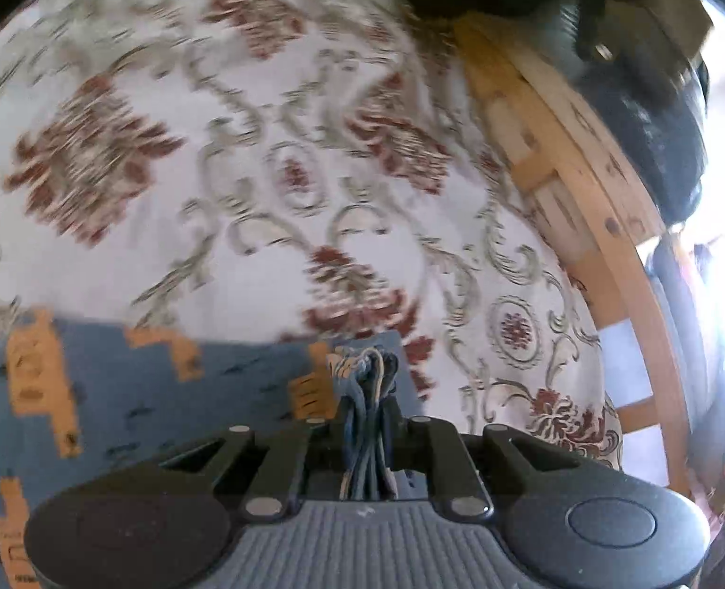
Checking: how far is the surface at (x=378, y=274) from my camera right now?

0.325 metres

Tell me: the surface at (x=142, y=323) or the surface at (x=465, y=97), which is nearer the camera?

the surface at (x=142, y=323)

In terms of depth, which comes first from the camera: the surface at (x=539, y=379) or the surface at (x=271, y=346)?

the surface at (x=271, y=346)

